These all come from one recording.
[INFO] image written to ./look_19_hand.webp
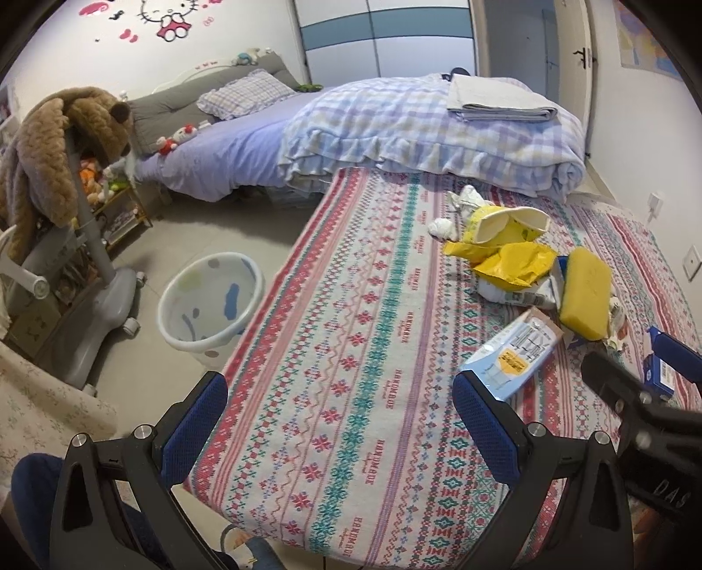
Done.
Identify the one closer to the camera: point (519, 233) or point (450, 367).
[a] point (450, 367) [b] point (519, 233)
a
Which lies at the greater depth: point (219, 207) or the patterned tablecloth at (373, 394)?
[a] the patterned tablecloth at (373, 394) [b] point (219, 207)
b
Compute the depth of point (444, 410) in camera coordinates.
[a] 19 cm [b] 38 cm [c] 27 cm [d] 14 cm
a
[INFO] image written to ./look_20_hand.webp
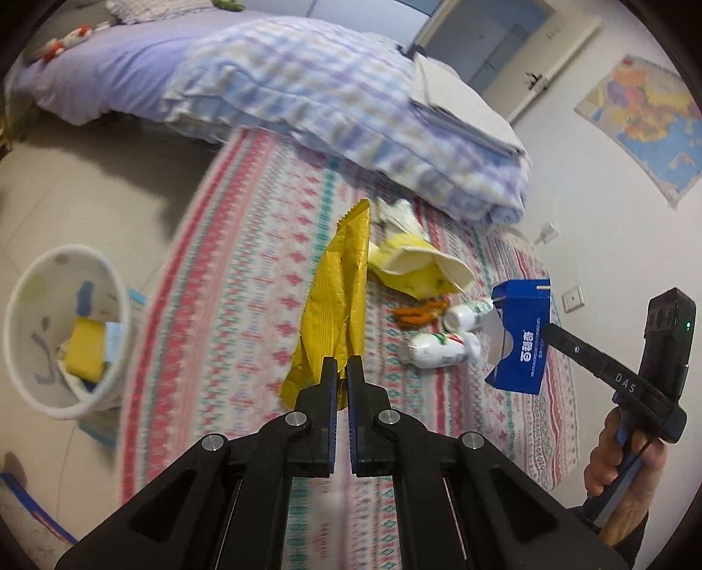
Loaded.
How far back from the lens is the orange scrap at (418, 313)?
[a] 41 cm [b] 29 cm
b
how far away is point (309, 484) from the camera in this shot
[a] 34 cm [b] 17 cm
b
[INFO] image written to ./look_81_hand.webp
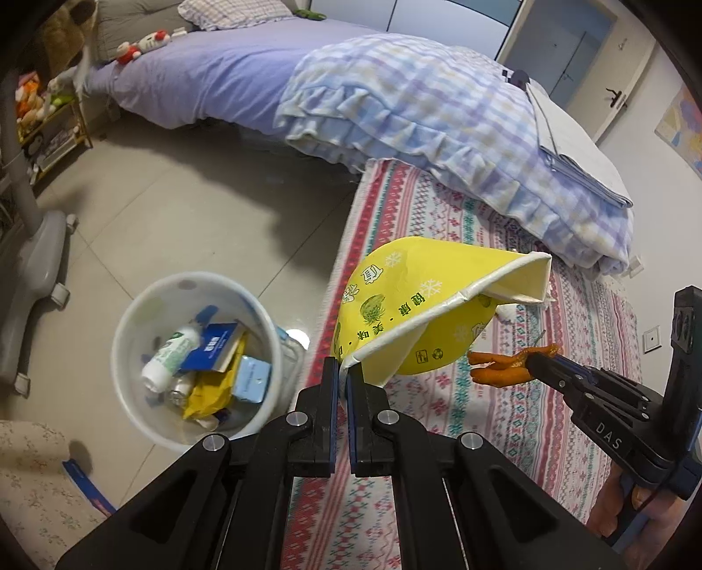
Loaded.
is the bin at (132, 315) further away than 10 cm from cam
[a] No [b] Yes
b
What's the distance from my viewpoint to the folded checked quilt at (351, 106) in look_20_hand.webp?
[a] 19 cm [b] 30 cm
b
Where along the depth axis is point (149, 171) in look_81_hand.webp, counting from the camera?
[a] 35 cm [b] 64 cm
b
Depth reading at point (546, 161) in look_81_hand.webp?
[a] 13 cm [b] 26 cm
b
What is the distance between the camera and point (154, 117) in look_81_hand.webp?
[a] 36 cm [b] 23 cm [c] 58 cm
c
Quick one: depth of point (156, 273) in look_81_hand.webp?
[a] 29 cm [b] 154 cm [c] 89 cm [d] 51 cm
d
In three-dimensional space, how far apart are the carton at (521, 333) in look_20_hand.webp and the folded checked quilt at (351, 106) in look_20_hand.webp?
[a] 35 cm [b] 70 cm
a
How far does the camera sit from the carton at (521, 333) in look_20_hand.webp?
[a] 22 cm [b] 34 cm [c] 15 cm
a
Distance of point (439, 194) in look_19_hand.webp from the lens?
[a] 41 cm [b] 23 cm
a
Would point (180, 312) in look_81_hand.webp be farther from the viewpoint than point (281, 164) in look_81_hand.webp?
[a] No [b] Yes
a
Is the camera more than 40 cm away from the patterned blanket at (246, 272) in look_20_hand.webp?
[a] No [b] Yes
a
